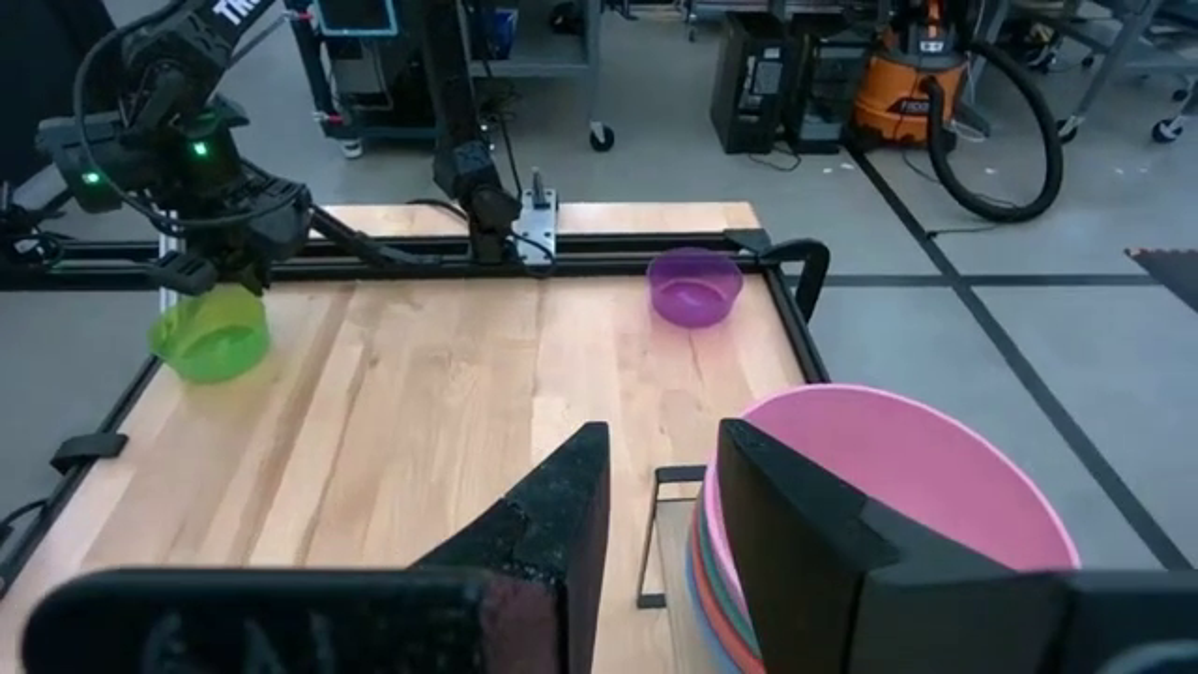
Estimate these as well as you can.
Is the left half of the image free of the pink bowl at [901, 450]?
Answer:
yes
Measuring sideways from the green bowl at [210, 336], which edge of the frame, left or right, could a ruler reach in the shortest distance?
Answer:
left
For someone standing behind the camera and looking the same way, is the green bowl at [210, 336] to their left or right?
Answer:
left
